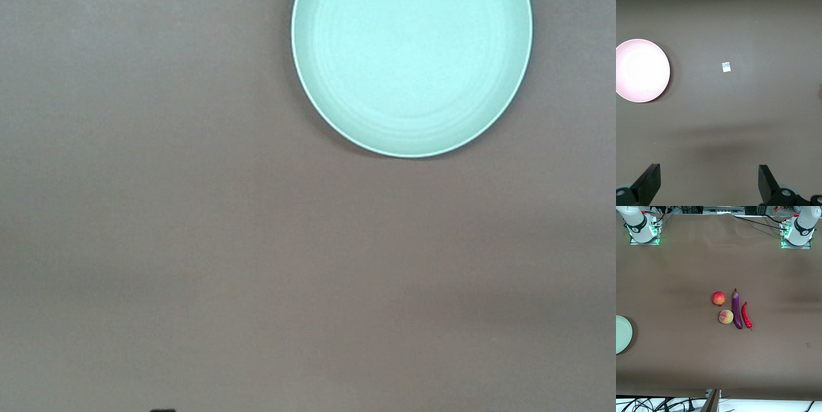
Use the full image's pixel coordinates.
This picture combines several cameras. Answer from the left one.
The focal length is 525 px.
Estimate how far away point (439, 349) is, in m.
0.600
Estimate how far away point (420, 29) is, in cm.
50.6
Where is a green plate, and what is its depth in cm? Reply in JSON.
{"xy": [410, 30], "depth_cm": 50.6}
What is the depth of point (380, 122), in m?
0.526
